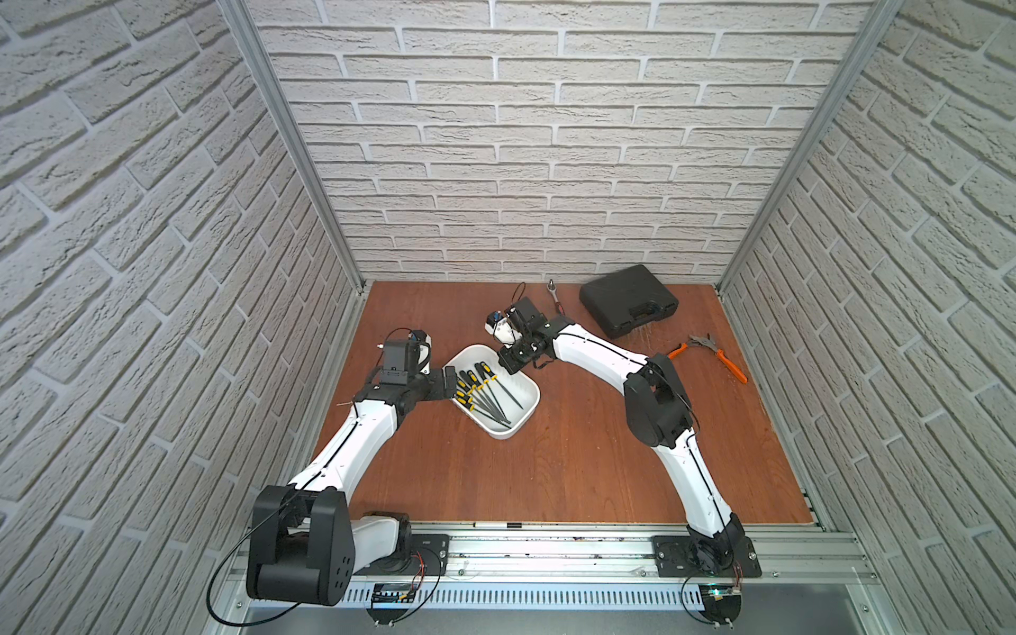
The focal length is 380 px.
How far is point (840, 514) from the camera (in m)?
0.818
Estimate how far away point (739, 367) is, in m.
1.042
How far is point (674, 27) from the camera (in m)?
0.739
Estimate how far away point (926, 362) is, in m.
0.635
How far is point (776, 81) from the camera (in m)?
0.816
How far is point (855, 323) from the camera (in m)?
0.772
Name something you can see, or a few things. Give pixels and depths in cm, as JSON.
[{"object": "aluminium base rail", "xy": [553, 570], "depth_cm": 75.2}, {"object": "black plastic tool case", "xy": [620, 302], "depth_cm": 113.9}]
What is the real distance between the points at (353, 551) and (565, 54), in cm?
91.8
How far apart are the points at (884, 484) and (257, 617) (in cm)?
119.5
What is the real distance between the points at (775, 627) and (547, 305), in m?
1.141
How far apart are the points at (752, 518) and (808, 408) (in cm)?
29.9
